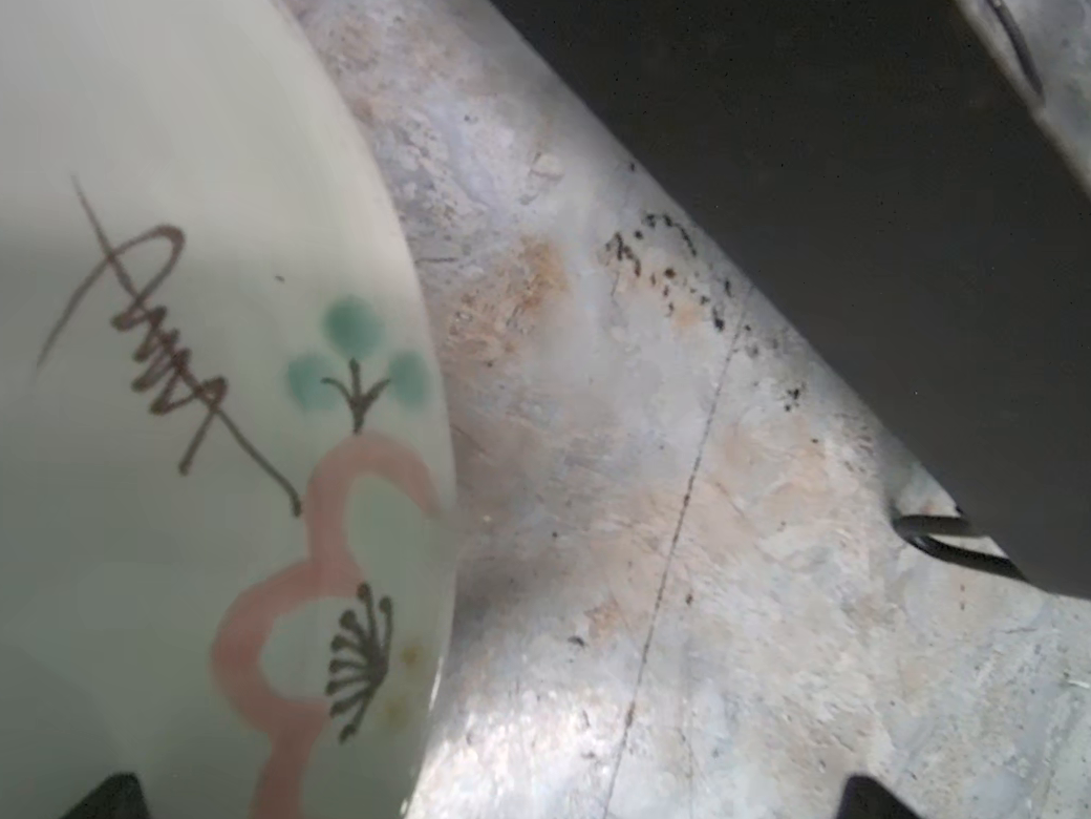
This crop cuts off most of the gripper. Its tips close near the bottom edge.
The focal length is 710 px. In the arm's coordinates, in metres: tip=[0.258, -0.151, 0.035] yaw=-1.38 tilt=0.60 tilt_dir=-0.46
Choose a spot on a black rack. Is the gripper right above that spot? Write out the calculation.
Black rack: at (917, 192)
Where the gripper would land: (420, 715)
Offset right in the picture ≈ 0.043 m
Offset up in the picture ≈ 0.073 m
Picture right, in the arm's axes = (cos(yaw), sin(yaw)) = (cos(-1.38), sin(-1.38)) = (0.190, -0.982)
Picture up, in the arm's axes = (-sin(yaw), cos(yaw)) = (0.982, 0.190)
Move = offset right × picture right + offset up × picture up = 0.043 × (0.190, -0.982) + 0.073 × (0.982, 0.190) = (0.080, -0.028) m
Goal = tip + move = (0.258, -0.151) + (0.080, -0.028) = (0.338, -0.179) m
Distance to move = √(0.080² + (-0.028)²) = 0.085 m
Lined up (within 0.02 m)? 0.085 ≥ 0.02, so no
